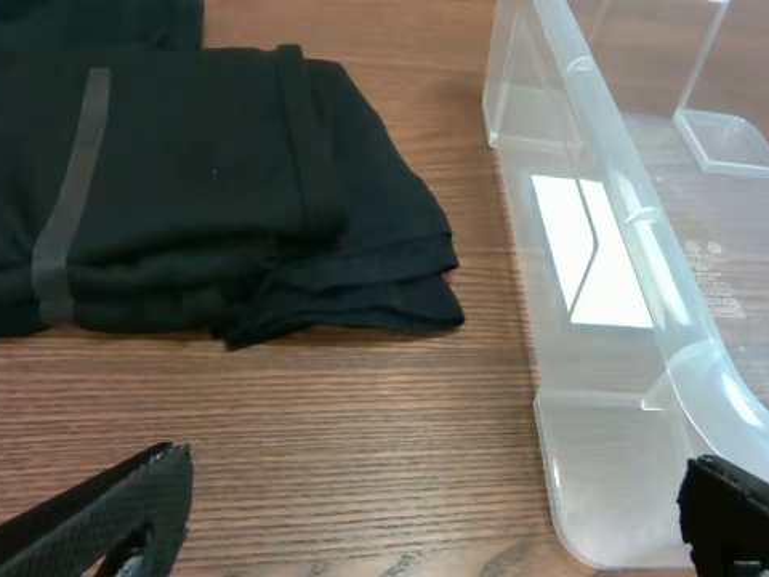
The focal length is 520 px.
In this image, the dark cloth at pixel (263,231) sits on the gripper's left.
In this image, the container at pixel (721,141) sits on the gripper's right.
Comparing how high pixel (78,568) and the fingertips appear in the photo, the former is lower.
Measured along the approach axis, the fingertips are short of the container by 36.8 centimetres.
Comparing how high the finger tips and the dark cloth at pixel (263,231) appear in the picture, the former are lower.
